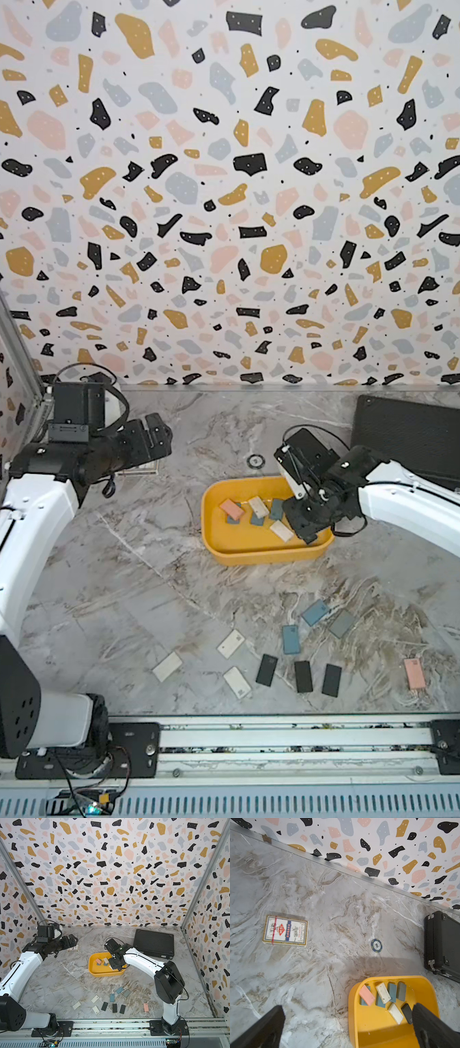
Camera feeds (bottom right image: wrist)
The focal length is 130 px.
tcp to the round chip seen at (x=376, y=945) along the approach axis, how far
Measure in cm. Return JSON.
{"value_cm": 28.0}

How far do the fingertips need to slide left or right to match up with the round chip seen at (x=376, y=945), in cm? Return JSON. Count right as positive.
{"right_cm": 8.7}

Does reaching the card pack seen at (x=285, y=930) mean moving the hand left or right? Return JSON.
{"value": "left"}

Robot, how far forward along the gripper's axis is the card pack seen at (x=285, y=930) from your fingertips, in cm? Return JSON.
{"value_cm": 20.3}

